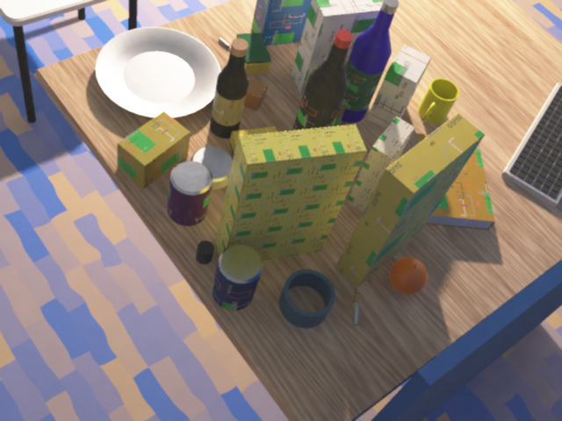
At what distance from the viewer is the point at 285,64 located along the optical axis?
160.0 cm

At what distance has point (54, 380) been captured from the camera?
1957 millimetres

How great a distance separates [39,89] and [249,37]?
47.90 inches

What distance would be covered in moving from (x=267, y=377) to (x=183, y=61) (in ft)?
2.367

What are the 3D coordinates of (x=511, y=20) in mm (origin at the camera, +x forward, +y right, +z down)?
(1843, 596, -491)

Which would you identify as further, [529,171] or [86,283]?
[86,283]

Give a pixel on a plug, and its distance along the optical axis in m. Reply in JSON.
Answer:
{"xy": [356, 309], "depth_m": 1.274}

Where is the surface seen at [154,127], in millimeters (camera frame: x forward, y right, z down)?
(1337, -236, -156)

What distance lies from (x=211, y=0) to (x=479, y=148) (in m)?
1.737

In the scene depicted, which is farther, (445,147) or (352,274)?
(352,274)

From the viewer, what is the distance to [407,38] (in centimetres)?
172.7

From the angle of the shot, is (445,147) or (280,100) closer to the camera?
(445,147)

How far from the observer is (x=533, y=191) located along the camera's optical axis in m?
1.514

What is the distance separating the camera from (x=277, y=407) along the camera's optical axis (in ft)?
6.668

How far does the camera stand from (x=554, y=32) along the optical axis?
3.241 m

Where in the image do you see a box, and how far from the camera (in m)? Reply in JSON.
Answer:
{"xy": [379, 161], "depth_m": 1.287}

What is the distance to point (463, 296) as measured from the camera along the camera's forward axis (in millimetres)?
1346

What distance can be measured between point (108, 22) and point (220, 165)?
5.319ft

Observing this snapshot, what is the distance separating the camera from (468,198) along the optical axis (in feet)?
4.723
